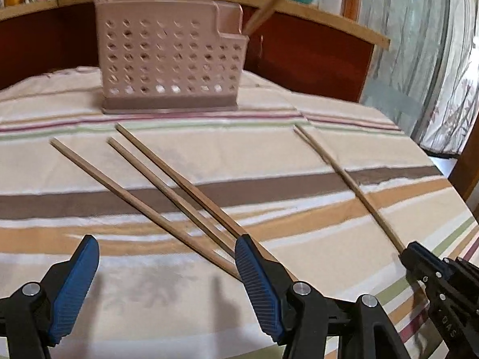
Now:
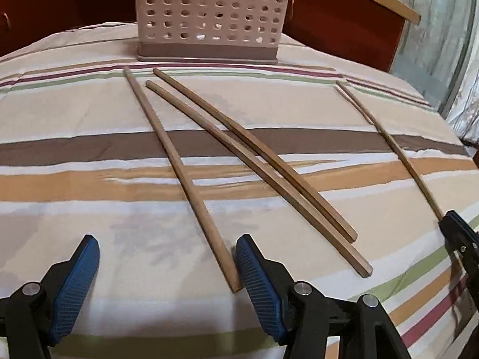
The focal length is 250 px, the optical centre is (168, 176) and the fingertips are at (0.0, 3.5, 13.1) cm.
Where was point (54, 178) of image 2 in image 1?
[23, 232]
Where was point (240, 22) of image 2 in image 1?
[198, 73]
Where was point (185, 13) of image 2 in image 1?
[144, 67]
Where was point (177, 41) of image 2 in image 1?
[138, 94]
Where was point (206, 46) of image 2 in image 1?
[166, 99]
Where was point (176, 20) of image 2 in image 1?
[137, 74]
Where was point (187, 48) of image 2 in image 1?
[148, 101]
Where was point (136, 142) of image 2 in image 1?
[95, 200]
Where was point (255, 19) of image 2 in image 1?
[213, 69]
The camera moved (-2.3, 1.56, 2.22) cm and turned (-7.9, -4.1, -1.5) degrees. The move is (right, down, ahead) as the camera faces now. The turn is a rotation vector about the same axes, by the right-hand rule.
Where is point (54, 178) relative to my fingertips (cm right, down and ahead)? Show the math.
Same point in image 1: (23, 232)
Lens distortion: too large to triangulate
Depth ~ 15.9 cm
Right of the camera ~ -7.8 cm
Down from the camera ~ 0.1 cm
Offset = (right, down, depth) - fingertips = (-7.8, 0.1, 15.9) - (0.0, 3.5, 13.1) = (-7.8, -3.4, 2.8) cm
Is that point where the fingertips would close? no
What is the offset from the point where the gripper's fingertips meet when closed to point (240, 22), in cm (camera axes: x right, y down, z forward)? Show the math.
Same point in image 1: (198, 73)
Lens distortion: too large to triangulate
Depth ~ 24.2 cm
Right of the camera ~ 8.4 cm
Down from the camera ~ -17.9 cm
Offset = (right, down, depth) - fingertips = (8.4, -17.9, 24.2) - (0.0, 3.5, 13.1) = (8.4, -21.4, 11.1) cm
Is that point where the fingertips would close? no
